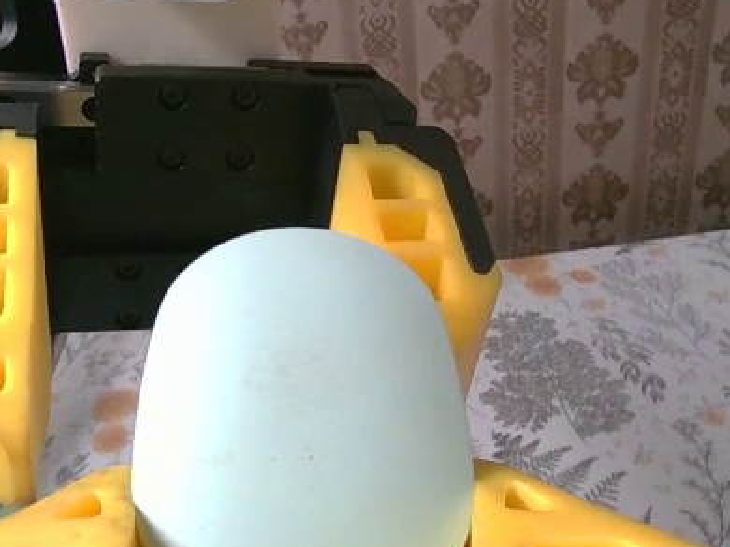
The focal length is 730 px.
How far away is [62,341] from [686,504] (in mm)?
534

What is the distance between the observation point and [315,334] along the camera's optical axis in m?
0.09

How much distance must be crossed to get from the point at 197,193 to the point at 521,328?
1.678 feet

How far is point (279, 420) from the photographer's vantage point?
8.3cm

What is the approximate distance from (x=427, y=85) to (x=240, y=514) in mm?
673

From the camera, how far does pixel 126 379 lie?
628mm

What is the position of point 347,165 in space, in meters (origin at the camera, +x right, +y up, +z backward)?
(-0.004, 0.022, -0.148)

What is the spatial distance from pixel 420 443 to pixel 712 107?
77.5 cm

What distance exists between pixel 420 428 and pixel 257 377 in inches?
0.77

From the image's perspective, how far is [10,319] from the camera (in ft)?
0.36

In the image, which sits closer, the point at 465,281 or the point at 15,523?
the point at 15,523

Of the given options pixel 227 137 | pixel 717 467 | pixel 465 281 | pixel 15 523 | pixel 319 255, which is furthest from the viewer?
pixel 717 467

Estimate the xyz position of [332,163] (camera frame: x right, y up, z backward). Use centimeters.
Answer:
(-0.7, 2.4, -15.8)

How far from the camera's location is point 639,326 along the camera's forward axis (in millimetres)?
634

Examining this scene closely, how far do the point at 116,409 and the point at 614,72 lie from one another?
1.836ft

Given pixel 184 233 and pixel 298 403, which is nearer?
pixel 298 403

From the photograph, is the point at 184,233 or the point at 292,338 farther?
the point at 184,233

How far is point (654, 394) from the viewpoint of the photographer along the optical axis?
56.7cm

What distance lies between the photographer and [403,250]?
138mm

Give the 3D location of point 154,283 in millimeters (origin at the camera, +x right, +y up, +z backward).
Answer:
(-49, -2, -166)

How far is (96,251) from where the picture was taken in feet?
0.52

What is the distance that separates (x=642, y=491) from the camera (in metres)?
0.49

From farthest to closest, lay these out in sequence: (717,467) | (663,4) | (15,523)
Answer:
(663,4) → (717,467) → (15,523)
